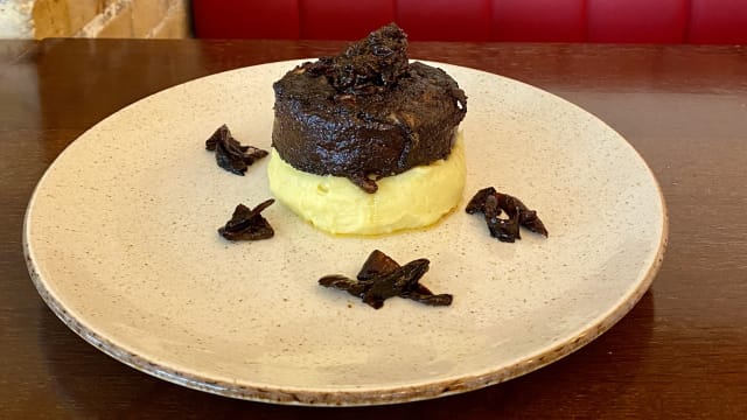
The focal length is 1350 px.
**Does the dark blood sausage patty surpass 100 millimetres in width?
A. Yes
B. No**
B.

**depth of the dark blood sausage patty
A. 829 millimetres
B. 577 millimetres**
B.

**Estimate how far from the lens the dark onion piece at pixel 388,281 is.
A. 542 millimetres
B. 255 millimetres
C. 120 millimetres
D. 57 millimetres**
A.

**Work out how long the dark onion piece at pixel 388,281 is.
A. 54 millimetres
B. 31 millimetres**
A.

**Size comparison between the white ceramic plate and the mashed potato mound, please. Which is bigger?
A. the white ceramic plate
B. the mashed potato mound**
A.

